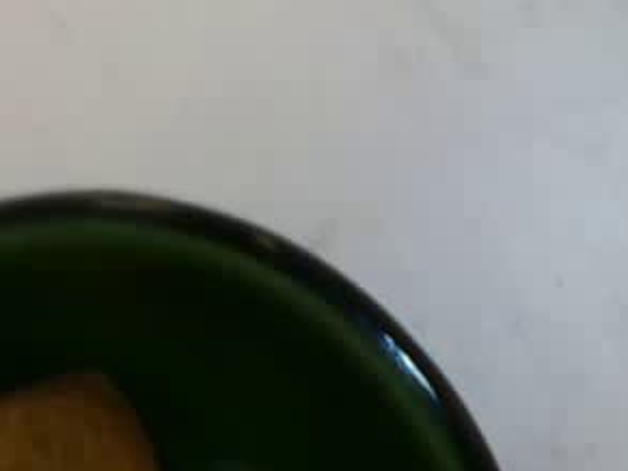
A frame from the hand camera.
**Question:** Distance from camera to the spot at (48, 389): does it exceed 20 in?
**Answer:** no

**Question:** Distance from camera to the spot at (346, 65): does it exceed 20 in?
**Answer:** no

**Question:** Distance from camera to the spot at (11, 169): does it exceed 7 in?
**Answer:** yes

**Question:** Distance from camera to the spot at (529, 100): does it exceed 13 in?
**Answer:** no

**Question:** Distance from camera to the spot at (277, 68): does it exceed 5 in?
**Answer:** yes

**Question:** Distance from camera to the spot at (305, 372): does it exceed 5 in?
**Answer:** yes

